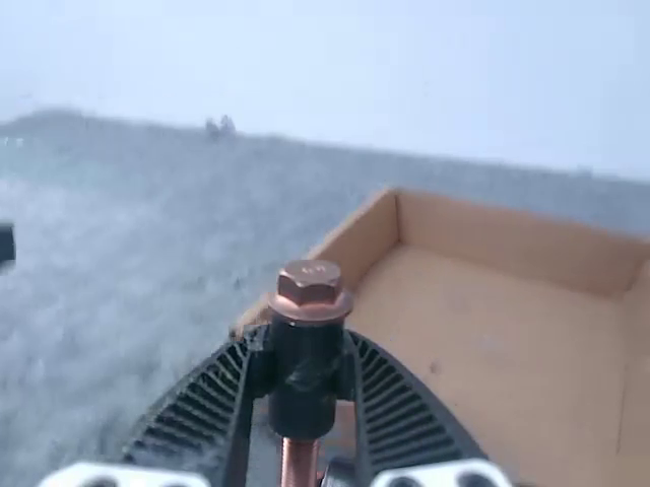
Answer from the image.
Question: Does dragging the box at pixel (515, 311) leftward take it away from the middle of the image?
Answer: no

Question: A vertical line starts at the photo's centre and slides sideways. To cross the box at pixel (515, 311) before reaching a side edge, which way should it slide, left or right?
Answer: right

